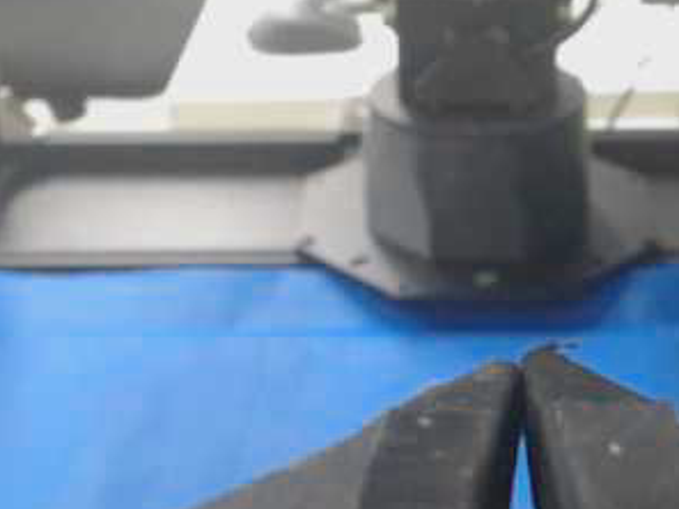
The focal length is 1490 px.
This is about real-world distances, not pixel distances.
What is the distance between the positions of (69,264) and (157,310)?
6.7 cm

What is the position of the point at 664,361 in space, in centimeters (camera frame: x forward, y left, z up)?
(56.4, -12.4, -4.1)

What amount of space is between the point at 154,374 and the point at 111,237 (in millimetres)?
146

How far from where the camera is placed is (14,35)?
1.876m

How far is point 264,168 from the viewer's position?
2.622ft

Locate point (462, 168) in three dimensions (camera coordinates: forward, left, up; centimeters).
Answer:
(62.1, -5.1, 3.6)

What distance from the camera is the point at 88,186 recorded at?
2.602ft

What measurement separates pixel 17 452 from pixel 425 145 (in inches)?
8.06

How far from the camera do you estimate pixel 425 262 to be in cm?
64.9

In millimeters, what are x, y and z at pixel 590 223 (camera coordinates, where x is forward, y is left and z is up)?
(674, -114, 14)

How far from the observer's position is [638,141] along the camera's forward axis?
0.748 meters

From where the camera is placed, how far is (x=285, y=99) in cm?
111.1

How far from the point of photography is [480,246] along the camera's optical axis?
0.638m

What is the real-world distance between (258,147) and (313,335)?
193mm

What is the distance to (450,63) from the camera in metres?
0.610

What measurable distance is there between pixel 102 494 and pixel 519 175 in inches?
8.53

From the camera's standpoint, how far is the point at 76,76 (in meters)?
1.810

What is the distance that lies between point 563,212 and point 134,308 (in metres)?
0.192
